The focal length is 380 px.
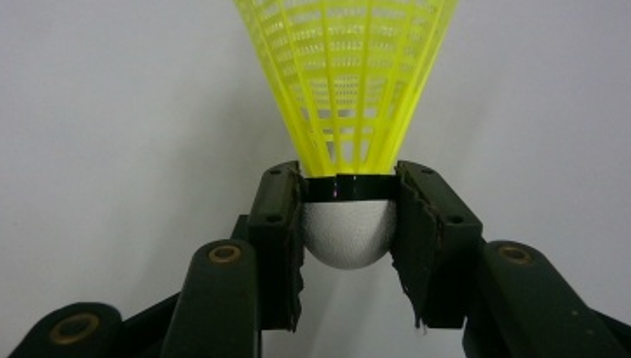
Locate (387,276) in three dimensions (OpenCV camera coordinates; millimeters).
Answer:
(29, 39, 151)

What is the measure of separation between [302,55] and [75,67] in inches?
5.71

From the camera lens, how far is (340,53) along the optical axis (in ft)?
0.274

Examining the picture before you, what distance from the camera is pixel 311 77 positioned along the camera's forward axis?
8.6cm

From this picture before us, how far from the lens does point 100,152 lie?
0.164 meters

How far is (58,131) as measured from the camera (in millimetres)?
167

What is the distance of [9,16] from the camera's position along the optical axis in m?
0.183

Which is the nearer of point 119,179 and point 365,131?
point 365,131

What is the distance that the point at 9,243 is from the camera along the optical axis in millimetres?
154

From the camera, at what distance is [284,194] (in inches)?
3.41

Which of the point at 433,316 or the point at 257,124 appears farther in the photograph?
the point at 257,124

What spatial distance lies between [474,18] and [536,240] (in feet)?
0.347

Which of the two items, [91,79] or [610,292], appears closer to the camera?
[610,292]

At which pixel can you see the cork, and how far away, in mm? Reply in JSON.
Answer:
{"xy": [347, 233], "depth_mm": 93}

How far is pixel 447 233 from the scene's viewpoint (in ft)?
0.238

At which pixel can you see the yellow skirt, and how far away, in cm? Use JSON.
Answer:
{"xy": [344, 61], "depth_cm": 8.4}

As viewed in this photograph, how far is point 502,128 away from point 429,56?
0.096 metres

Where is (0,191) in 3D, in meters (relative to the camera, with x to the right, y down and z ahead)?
(-0.136, 0.005, 0.160)

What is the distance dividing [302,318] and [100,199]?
0.099 m
